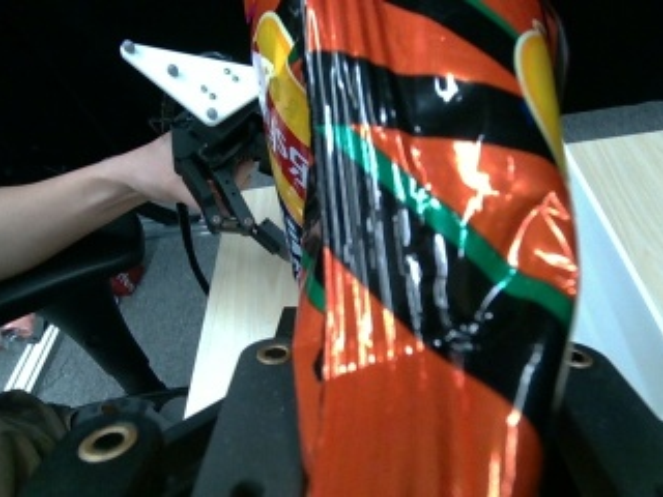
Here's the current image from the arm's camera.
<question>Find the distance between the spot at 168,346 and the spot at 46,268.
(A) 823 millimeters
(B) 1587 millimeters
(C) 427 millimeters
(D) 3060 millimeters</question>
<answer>A</answer>
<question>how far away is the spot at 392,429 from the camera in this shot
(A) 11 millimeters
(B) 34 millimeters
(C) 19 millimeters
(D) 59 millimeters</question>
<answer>D</answer>
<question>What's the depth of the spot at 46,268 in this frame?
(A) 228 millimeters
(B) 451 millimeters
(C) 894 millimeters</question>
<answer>B</answer>
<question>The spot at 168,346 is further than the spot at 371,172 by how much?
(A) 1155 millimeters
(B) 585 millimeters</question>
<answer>A</answer>
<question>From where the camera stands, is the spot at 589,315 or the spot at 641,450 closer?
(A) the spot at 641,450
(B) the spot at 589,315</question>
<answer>A</answer>
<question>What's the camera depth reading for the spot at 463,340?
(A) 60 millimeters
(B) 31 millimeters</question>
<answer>A</answer>
